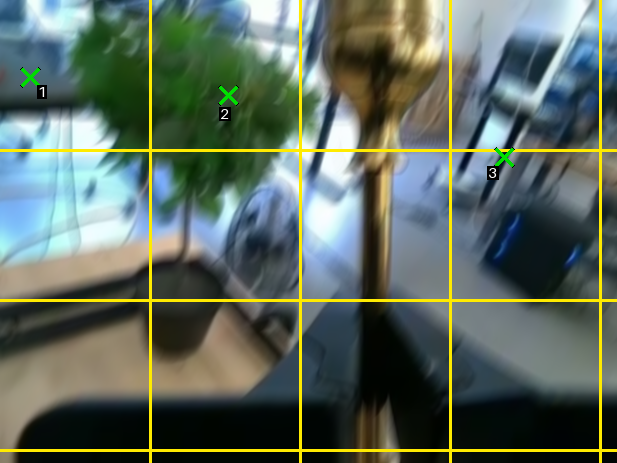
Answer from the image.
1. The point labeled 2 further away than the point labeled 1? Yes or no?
No.
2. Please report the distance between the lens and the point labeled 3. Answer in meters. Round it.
3.3 meters.
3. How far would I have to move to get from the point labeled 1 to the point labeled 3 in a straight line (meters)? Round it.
3.2 meters.
